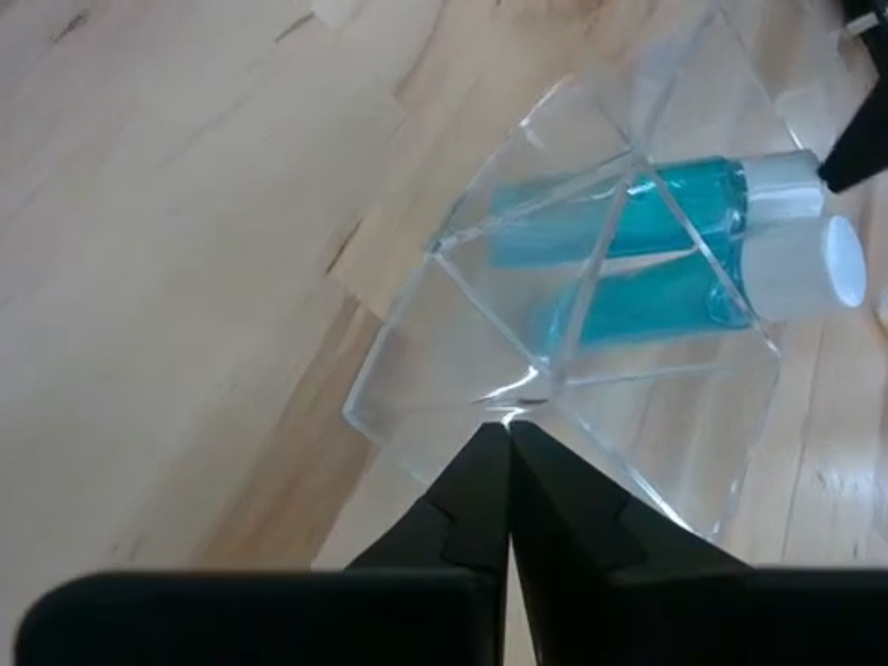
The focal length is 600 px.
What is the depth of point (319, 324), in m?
0.161
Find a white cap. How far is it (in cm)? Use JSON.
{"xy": [805, 271], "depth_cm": 13.8}
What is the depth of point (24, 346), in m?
0.121
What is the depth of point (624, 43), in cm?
27.2
